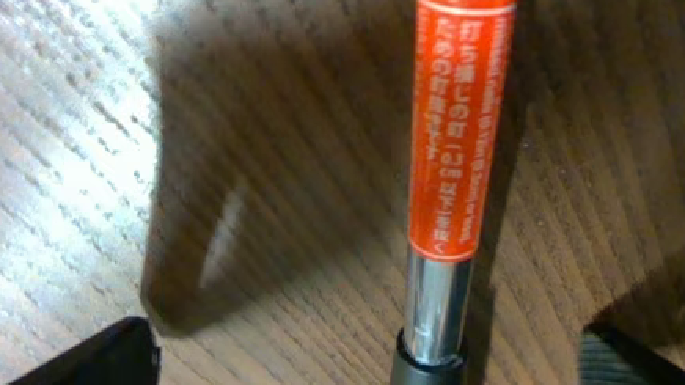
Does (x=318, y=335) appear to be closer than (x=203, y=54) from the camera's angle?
No

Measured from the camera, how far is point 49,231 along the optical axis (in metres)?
0.089

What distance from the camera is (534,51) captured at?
0.061 meters

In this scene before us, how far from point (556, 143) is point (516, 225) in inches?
0.61

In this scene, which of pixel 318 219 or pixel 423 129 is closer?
pixel 423 129

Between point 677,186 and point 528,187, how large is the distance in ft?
0.070

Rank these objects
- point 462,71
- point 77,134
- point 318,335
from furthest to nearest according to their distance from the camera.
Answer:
point 318,335, point 77,134, point 462,71

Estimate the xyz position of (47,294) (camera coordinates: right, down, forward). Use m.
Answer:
(-0.055, 0.019, 0.100)

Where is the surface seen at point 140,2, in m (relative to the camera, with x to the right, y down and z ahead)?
(-0.025, -0.023, 0.062)

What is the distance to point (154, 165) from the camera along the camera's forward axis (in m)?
0.078

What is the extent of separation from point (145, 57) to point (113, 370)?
50 millimetres

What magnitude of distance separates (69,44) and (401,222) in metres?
0.052

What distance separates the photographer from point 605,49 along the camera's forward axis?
0.060 metres

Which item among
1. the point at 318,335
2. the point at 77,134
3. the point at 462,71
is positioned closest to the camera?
the point at 462,71

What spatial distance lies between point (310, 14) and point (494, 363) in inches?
2.98

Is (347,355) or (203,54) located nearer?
(203,54)

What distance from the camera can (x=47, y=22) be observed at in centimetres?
6.5

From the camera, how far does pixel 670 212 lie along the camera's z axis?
0.074 metres

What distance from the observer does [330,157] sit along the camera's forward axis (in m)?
0.074

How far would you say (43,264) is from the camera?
0.311ft

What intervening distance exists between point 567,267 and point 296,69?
54 millimetres

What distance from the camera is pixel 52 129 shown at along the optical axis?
0.076 metres

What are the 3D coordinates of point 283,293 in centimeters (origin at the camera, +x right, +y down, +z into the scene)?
(-1.0, 1.8, 9.3)
